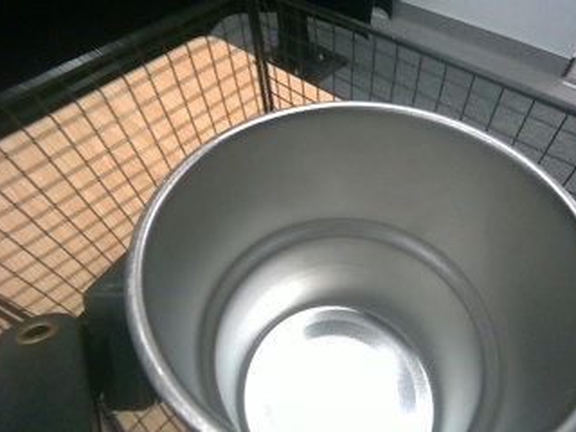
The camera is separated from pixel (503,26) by 149.8cm.
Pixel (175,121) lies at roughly 41.1cm from the camera.
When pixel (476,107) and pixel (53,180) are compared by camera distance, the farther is pixel (476,107).
